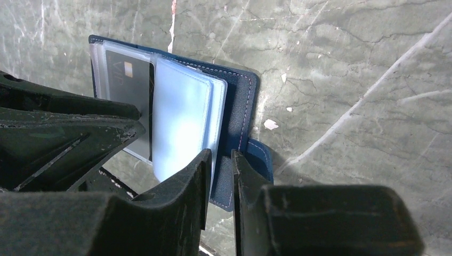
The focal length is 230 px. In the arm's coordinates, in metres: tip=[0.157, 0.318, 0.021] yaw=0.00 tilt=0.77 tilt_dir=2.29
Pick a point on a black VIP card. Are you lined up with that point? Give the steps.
Black VIP card: pixel (130, 71)
Where the gripper would land, going straight down: (229, 151)
Offset right in the picture ≈ -0.087 m
Offset up in the picture ≈ 0.049 m
Picture right, in the arm's axes = (cos(yaw), sin(yaw)) = (cos(0.00), sin(0.00)) = (1.000, 0.000)
Picture up, in the arm's axes = (-sin(yaw), cos(yaw)) = (0.000, 1.000)
Move = offset right · picture right + offset up · picture up = -0.087 · (1.000, 0.000) + 0.049 · (0.000, 1.000) = (-0.087, 0.049) m
New position = tip + move = (0.157, 0.318) + (-0.087, 0.049) = (0.070, 0.367) m
Distance to move = √((-0.087)² + 0.049²) = 0.100 m
Lined up (within 0.02 m)? 0.100 ≥ 0.02, so no
